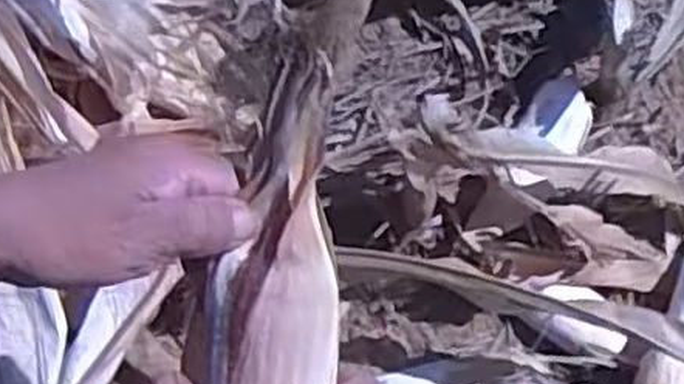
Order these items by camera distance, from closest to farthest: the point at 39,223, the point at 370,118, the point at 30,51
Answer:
the point at 39,223, the point at 30,51, the point at 370,118

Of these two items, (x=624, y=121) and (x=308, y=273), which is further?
(x=624, y=121)

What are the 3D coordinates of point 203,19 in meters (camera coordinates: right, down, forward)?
(-0.113, -0.141, 0.823)

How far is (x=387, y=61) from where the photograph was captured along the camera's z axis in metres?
0.92

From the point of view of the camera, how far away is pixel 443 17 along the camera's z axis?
92.9 cm

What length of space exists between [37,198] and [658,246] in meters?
0.63

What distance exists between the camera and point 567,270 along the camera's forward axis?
2.679 ft

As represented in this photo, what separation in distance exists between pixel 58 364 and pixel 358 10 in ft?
1.01

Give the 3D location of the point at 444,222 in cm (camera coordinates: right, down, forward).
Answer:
(8.9, 2.6, 84.9)

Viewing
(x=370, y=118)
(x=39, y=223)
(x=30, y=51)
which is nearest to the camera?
(x=39, y=223)

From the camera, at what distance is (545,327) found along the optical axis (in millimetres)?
829

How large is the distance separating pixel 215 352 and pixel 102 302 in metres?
0.27

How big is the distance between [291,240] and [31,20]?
43.7 centimetres

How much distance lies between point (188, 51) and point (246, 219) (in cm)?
42.8

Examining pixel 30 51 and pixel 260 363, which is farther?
pixel 30 51

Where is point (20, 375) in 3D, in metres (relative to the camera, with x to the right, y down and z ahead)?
(-0.210, 0.120, 0.649)

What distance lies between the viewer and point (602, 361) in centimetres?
82.0

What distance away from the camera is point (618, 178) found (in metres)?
0.78

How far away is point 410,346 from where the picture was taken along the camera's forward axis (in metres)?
0.84

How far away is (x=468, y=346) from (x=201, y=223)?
492mm

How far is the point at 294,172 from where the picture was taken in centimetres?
39.4

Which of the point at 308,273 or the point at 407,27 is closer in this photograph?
the point at 308,273

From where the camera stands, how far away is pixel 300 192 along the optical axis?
39.6cm
